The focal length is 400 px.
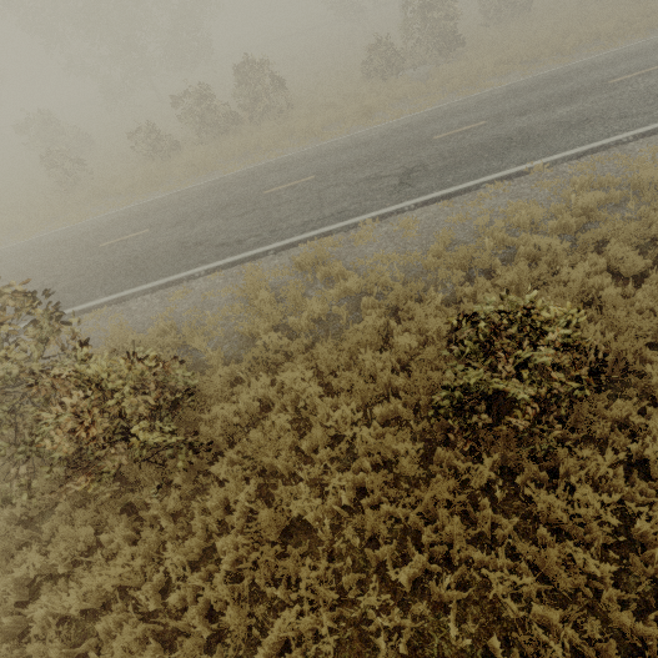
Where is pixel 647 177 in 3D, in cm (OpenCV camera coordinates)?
(651, -307, 848)

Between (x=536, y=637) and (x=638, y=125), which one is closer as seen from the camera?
(x=536, y=637)

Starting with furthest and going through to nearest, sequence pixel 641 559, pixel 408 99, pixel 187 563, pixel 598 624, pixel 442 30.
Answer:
pixel 442 30
pixel 408 99
pixel 187 563
pixel 641 559
pixel 598 624

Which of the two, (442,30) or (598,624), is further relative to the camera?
(442,30)

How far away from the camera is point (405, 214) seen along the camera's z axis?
1065 cm

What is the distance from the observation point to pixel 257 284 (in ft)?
29.0

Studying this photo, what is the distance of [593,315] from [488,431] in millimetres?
3072

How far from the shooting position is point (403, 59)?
72.7 feet

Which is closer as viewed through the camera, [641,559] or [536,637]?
[536,637]

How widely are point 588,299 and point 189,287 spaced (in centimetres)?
881

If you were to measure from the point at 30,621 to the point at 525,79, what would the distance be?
69.3 feet

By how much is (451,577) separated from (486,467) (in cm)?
140

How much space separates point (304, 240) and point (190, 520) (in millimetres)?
7325

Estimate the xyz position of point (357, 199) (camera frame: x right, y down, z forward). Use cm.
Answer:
(80, -366, 1159)

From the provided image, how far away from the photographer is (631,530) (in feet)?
14.5

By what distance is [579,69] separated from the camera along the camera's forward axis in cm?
1536

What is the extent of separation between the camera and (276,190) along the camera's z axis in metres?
13.4

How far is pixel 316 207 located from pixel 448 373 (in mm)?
8330

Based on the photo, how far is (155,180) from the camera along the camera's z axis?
59.8 feet

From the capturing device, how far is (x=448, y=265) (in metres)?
8.40

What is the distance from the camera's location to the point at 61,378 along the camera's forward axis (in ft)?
17.7

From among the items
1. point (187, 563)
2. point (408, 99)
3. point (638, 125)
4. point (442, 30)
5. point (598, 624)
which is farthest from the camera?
point (442, 30)
